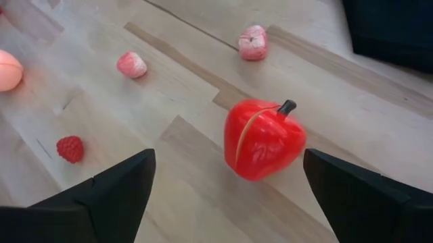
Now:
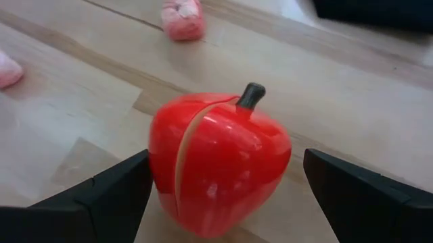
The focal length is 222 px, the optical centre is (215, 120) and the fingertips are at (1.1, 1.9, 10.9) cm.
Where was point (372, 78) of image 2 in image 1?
[385, 104]
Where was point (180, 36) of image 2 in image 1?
[250, 58]
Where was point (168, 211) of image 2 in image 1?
[229, 164]
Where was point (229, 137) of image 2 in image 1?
[270, 128]
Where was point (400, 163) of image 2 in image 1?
[389, 165]
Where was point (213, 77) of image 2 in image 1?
[268, 88]
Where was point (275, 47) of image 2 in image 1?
[316, 72]
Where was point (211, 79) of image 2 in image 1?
[266, 89]
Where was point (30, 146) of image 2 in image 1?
[148, 116]
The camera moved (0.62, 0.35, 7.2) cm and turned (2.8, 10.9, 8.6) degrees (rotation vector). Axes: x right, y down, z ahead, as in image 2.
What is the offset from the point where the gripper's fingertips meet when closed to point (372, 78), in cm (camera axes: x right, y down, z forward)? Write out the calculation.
In image 1: (385, 104)
Lens distortion: small
Corrected for the turn = (385, 104) rotated by (-2.8, -10.9, -8.6) degrees = (323, 97)
Parallax in x = 323 - 372 = -49 px
Pixels from centre = 323 - 215 = 108 px
Depth = (focal length × move right - pixels from centre × move ahead) / parallax = (222 × 0.62 - 108 × 7.2) / (-49) = (137.64 - 777.6) / (-49) = -639.96 / (-49) = 13.1 cm
Right of the camera = (x - centre x) × depth / focal length = (372 - 215) × 13.1 / 222 = 9.3 cm
Down from the camera = (y - centre y) × depth / focal length = (78 - 120) × 13.1 / 222 = -2.5 cm
From the fingertips = (right, down, depth) - fingertips = (9.3, -2.5, 13.1) - (1.1, 1.9, 10.9) = (8.2, -4.4, 2.2) cm
Between the fingers? no
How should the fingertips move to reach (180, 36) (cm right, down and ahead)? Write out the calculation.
In image 1: (250, 58)
Lens distortion: small
Corrected for the turn = (250, 58) rotated by (-2.8, -10.9, -8.6) degrees = (199, 69)
Parallax in y = 69 - 36 = 33 px
Pixels from centre = 69 - 120 = -51 px
Depth = (focal length × move down - pixels from centre × move ahead) / parallax = (222 × 0.35 - (-51) × 7.2) / 33 = (77.7 - (-367.2)) / 33 = 444.9 / 33 = 13.5 cm
Right of the camera = (x - centre x) × depth / focal length = (180 - 215) × 13.5 / 222 = -2.1 cm
Down from the camera = (y - centre y) × depth / focal length = (36 - 120) × 13.5 / 222 = -5.1 cm
From the fingertips = (right, down, depth) - fingertips = (-2.1, -5.1, 13.5) - (1.1, 1.9, 10.9) = (-3.2, -7.0, 2.6) cm
Between the fingers? no
